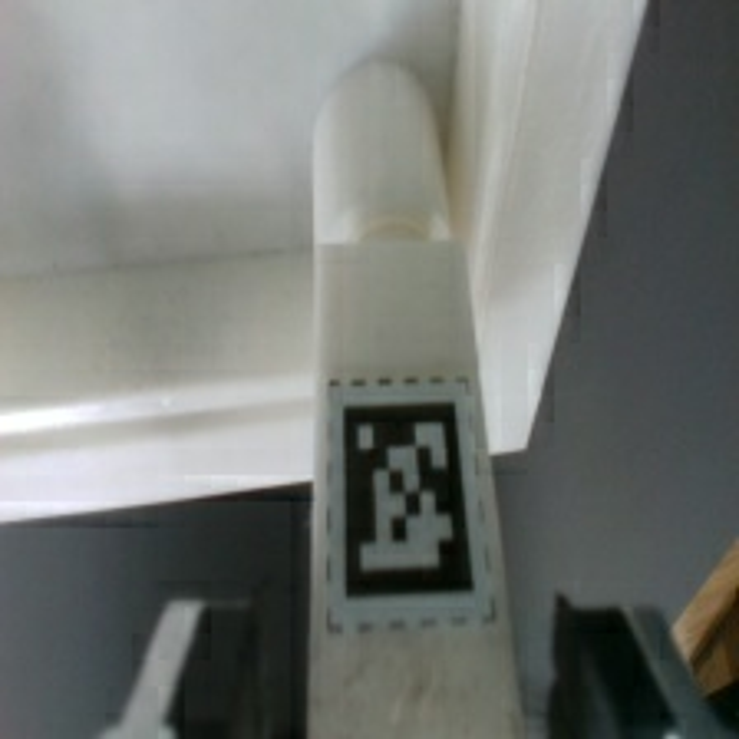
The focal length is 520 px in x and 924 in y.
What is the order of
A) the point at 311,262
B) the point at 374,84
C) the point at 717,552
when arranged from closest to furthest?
the point at 374,84 → the point at 311,262 → the point at 717,552

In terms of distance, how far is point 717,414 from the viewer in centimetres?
22.6

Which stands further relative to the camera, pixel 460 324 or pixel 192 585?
pixel 192 585

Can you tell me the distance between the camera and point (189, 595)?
0.264m

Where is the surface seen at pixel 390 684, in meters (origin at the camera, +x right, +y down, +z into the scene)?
(0.002, 0.027, 0.079)

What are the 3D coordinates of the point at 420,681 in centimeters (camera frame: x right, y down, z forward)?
(0.7, 2.7, 8.0)

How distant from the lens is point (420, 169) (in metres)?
0.122

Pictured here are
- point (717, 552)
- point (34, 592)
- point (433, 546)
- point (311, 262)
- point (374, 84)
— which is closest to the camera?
point (433, 546)

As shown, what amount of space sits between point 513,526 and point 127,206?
193 millimetres

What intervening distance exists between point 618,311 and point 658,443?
0.069 meters

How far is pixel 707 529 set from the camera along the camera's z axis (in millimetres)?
284

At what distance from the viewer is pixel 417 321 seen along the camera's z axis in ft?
0.339

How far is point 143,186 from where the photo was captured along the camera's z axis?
0.139 meters

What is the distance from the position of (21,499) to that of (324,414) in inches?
4.38

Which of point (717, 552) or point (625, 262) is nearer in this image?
point (625, 262)

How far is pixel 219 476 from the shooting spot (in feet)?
0.520

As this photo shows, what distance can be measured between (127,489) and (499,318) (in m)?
0.112

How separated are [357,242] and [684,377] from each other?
163mm

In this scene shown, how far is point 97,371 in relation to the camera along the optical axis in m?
0.140

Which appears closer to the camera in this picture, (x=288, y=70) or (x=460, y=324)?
(x=460, y=324)

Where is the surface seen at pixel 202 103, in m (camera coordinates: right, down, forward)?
(-0.042, -0.036, 0.129)

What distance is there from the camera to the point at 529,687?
39.5cm
